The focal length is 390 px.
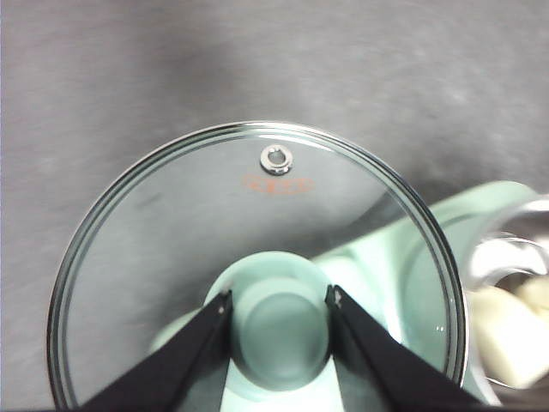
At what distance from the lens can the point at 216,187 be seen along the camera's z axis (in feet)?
0.526

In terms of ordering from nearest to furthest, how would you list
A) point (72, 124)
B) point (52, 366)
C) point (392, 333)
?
1. point (52, 366)
2. point (392, 333)
3. point (72, 124)

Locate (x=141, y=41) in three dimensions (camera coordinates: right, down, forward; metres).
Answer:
(-0.136, -0.162, 0.384)

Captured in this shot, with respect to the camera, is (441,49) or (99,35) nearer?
(99,35)

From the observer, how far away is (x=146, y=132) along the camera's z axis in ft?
1.208

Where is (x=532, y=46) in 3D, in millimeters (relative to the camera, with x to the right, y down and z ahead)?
(284, -180, 440)

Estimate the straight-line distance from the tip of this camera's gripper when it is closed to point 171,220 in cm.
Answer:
6.3

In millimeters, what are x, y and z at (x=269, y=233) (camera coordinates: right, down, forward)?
(-11, 26, 369)

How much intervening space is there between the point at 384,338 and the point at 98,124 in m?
0.353

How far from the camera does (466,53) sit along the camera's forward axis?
0.428 metres

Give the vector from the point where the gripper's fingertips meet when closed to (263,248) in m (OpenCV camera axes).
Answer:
(-0.017, 0.009, 0.235)

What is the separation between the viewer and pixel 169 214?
0.158m

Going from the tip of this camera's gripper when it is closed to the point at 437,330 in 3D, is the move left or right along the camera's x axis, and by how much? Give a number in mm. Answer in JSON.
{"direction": "right", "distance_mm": 63}

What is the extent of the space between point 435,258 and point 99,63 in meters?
0.357

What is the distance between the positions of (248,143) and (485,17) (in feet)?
1.371

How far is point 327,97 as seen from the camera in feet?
1.309

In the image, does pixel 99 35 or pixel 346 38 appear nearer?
pixel 99 35

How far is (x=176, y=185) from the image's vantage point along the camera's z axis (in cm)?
15.5

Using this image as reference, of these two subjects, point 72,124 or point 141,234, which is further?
point 72,124

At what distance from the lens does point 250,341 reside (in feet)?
0.337

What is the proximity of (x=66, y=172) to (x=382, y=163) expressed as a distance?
301 millimetres

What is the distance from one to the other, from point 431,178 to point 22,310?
39.4 centimetres

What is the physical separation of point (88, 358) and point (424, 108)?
15.47 inches

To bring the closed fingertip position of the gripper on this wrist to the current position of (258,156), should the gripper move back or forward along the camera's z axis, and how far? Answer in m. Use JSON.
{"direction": "forward", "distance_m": 0.036}

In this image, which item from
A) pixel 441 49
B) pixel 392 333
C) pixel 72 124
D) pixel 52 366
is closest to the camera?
pixel 52 366

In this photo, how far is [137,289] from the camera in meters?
0.350

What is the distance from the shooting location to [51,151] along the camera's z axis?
1.162 feet
